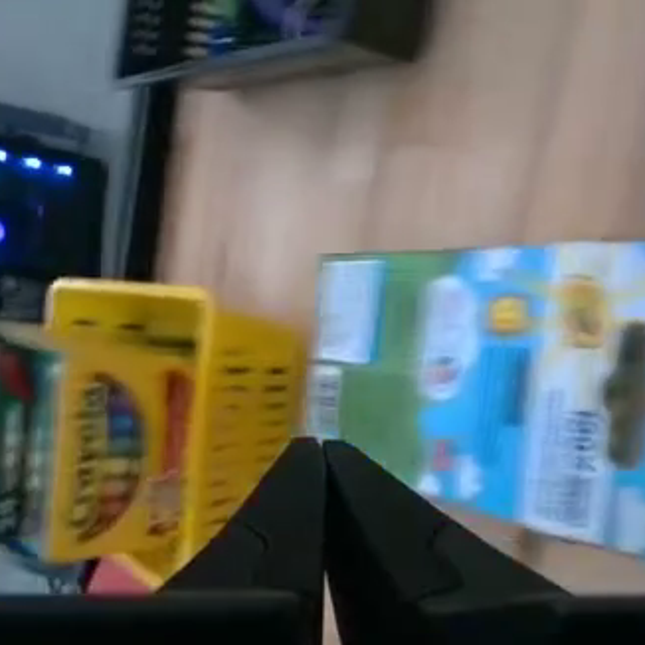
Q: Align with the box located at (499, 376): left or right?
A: right
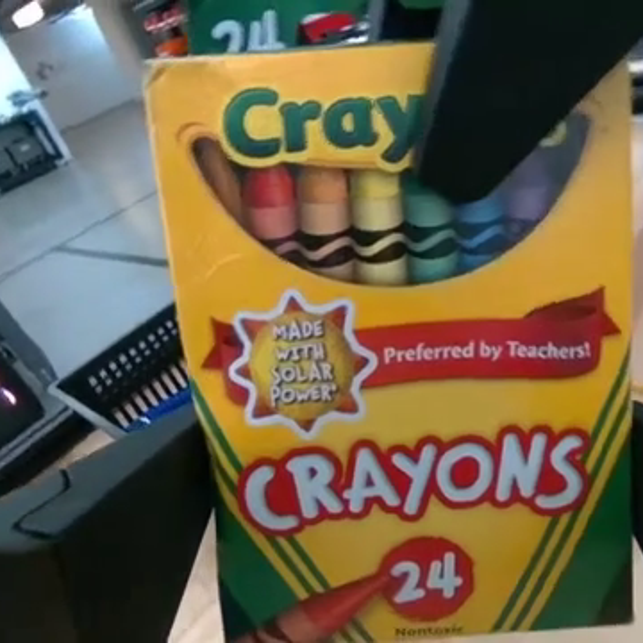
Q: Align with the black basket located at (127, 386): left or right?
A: left
